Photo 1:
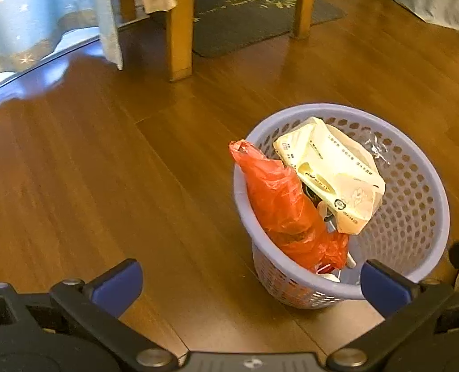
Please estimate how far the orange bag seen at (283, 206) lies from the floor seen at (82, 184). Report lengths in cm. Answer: 40.8
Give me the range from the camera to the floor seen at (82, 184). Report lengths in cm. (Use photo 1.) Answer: 55.7
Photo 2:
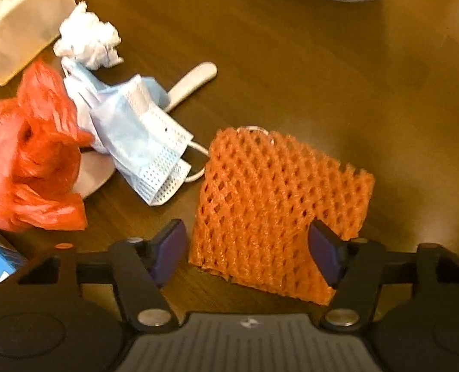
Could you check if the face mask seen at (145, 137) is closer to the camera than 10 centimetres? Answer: No
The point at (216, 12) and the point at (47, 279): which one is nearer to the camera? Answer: point at (47, 279)
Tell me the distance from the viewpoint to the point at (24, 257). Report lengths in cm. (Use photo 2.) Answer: 17.1
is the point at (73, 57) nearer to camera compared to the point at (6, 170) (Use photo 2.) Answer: No
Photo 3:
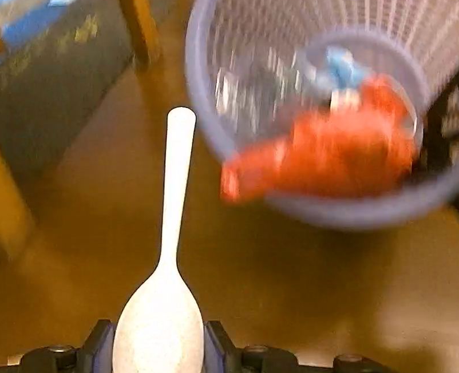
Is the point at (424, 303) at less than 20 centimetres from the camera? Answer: No
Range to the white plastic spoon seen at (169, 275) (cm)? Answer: 15.4
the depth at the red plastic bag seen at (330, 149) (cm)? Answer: 25.4
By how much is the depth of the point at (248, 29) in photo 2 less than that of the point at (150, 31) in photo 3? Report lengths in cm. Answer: 40.3
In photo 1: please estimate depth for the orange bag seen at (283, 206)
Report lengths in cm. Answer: 29.1
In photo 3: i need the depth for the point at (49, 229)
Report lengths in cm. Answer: 43.9
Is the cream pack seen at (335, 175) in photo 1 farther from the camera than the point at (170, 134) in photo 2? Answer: Yes
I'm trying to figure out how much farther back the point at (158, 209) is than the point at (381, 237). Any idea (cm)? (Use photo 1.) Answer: 10.2
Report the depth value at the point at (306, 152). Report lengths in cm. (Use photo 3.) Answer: 25.2
